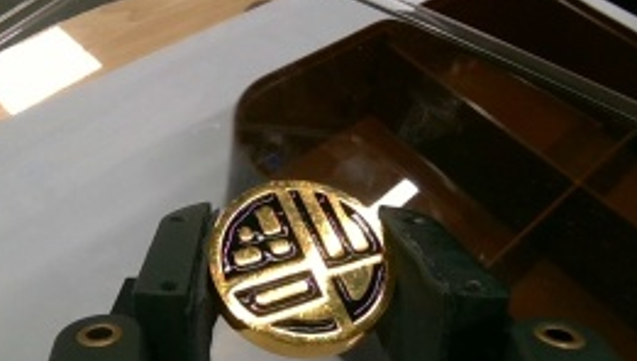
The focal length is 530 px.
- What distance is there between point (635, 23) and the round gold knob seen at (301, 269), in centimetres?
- 48.6 centimetres
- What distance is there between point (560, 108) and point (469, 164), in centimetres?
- 11.3 centimetres
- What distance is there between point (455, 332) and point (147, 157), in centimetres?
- 24.6 centimetres
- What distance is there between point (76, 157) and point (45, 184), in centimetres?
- 2.4 centimetres
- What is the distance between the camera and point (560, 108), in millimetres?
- 375 millimetres
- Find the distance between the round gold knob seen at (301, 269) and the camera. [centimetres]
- 8.3 centimetres
